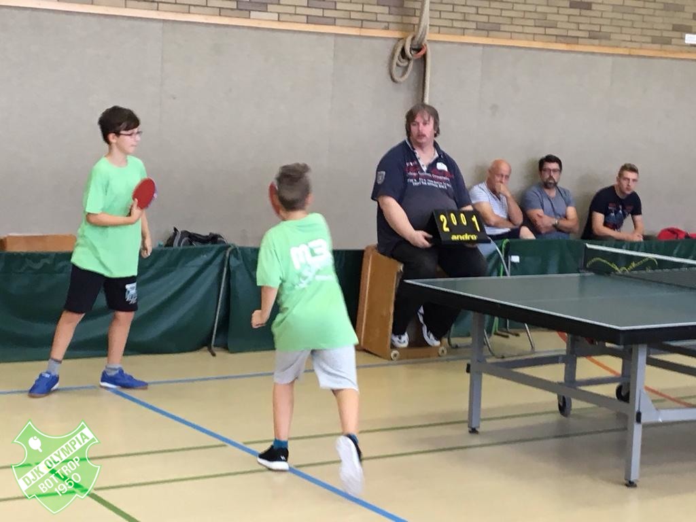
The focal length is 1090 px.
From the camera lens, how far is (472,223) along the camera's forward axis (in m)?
7.91

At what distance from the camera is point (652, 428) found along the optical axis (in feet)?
21.1

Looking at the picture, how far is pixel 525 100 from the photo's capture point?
37.1 feet

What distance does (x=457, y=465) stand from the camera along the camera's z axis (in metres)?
5.45

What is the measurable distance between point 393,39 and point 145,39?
95.7 inches

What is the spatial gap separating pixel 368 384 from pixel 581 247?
3229mm

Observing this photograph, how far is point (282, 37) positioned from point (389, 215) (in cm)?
275

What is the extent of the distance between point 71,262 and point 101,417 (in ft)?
3.75

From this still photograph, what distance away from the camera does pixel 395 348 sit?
817 centimetres

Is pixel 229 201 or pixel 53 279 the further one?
pixel 229 201

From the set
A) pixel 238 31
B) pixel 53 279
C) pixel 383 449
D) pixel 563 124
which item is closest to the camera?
pixel 383 449

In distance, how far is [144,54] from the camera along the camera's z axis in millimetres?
9266

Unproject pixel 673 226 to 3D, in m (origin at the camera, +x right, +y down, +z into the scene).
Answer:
(3.73, -0.39, 12.52)

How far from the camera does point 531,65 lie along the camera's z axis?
11281 mm

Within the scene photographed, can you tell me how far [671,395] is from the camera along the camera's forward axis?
287 inches

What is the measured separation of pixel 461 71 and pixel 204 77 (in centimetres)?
270

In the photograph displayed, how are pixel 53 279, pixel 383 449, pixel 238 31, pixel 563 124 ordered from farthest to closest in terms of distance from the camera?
pixel 563 124
pixel 238 31
pixel 53 279
pixel 383 449

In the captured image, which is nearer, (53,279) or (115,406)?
(115,406)

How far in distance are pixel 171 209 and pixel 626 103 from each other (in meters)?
5.35

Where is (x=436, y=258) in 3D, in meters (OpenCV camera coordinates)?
(0.64, -0.02, 7.94)

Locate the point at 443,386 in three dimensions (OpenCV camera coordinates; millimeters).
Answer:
(639, 839, 7309)

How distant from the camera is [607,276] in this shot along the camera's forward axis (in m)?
6.94
